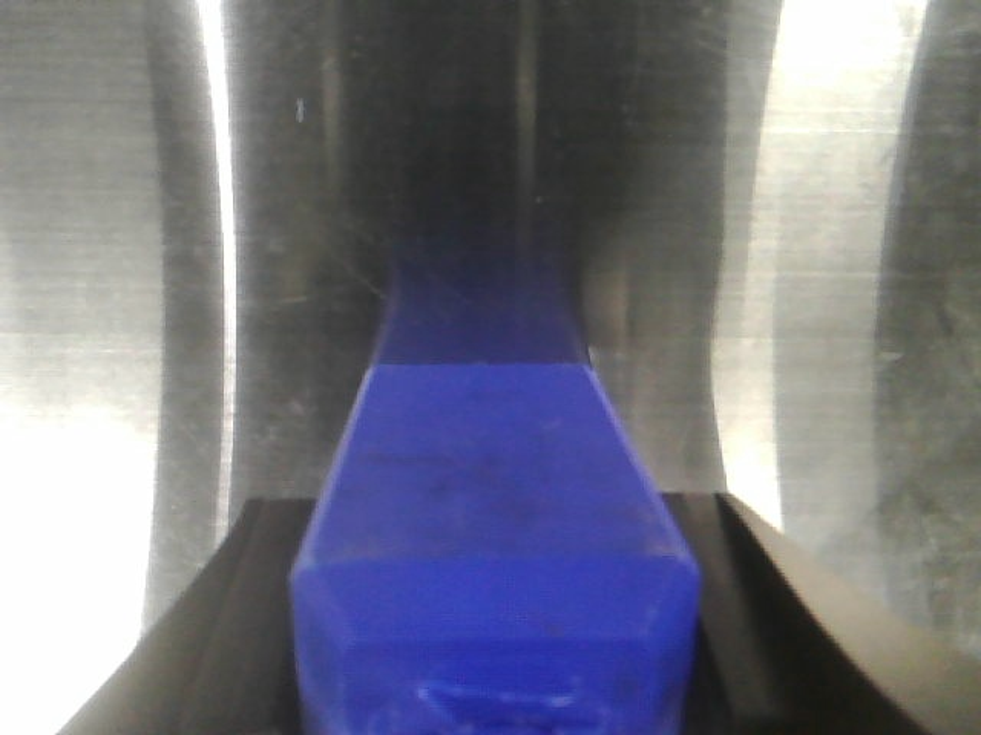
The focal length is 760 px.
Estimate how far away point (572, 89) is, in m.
0.14
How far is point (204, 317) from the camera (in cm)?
14.7
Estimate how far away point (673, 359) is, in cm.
15.1
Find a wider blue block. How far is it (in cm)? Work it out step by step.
Position in the image: (495, 574)
Edge pixels: (302, 548), (685, 548)
Size in the image = 685 − 302 = 383 px
Physical size ≈ 3.7 cm
Depth = focal length × physical size / size in the image = 760 × 3.7 / 383 = 7.3 cm
